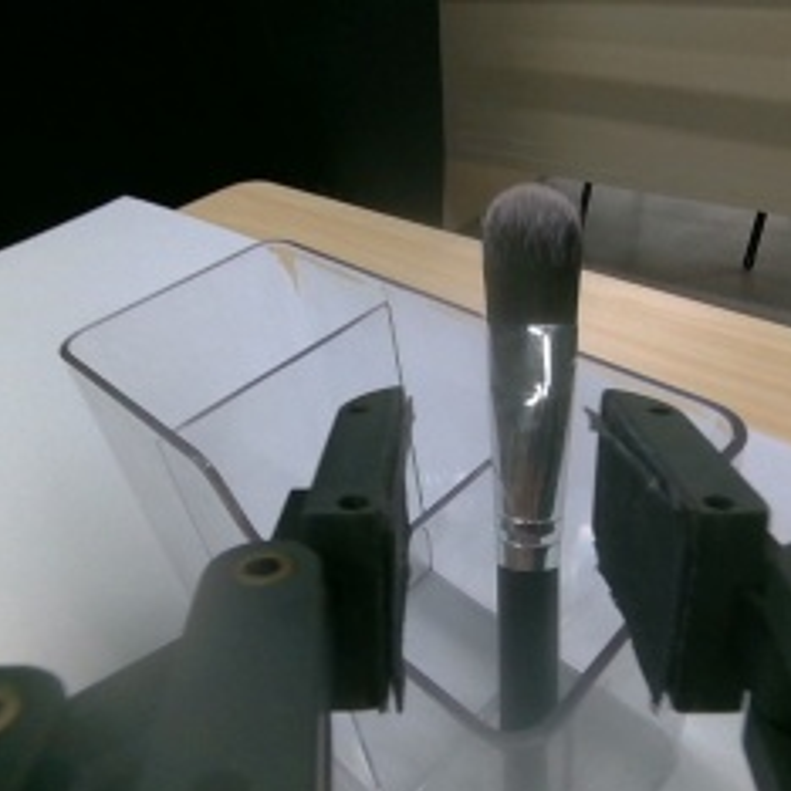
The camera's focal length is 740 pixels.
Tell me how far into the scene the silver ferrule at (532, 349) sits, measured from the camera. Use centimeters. Estimated at 12.8 centimeters.
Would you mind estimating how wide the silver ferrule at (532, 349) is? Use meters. Maybe 0.012 meters.
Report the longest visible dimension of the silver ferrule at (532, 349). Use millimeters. About 42 millimeters, I think.
